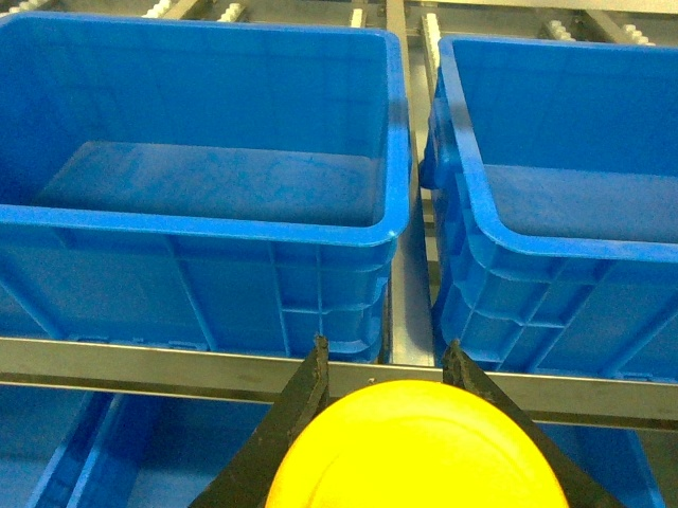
Give me the depth of the yellow button seen at <420, 454>. Report lengths in cm. Answer in a sentence.
=> It's roughly 6 cm from the lens.
Can you see whether pixel <480, 279> or pixel <176, 109> is farther from the camera? Answer in a sentence.
=> Pixel <176, 109> is further.
How far off is pixel <471, 255> from whoever took this picture? Report lengths in cm. Answer in a sentence.
=> It's roughly 29 cm from the lens.
Checking: how far is pixel <114, 380> from my camera right now? Report lengths in cm. Answer in a sentence.
=> I'd estimate 39 cm.
